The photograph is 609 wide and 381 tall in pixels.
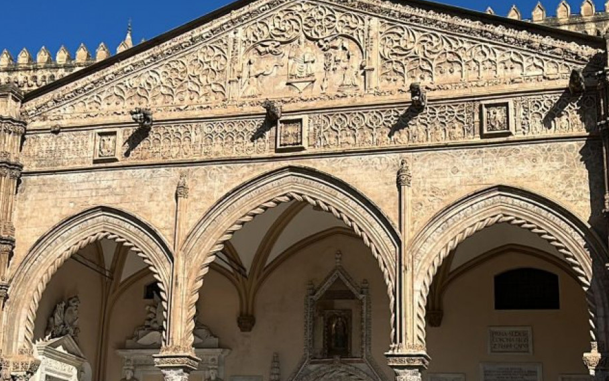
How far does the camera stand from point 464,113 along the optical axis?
64.2ft

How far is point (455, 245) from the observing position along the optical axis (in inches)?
751

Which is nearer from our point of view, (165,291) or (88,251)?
(165,291)

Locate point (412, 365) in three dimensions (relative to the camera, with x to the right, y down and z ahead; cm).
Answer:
(200, 325, 1781)

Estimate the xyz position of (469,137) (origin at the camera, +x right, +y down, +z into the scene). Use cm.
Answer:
(327, -106, 1928)

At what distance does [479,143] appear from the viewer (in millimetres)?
19141

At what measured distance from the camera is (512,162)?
1887cm

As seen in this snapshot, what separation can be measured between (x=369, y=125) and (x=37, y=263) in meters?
7.75

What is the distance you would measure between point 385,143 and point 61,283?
8478mm

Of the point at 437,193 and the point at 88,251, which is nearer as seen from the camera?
the point at 437,193

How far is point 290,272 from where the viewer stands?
23.7 m

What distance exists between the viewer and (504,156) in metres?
19.0

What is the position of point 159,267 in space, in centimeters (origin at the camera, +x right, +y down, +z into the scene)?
(-301, 160, 1998)

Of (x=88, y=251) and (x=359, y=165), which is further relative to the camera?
(x=88, y=251)

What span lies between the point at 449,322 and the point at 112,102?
922 cm

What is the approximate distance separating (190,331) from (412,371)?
4.61m

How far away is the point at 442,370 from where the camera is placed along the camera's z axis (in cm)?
2195

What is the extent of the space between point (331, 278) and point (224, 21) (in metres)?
6.55

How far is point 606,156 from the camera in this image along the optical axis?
718 inches

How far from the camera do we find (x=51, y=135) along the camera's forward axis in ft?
71.7

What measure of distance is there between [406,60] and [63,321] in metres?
9.81
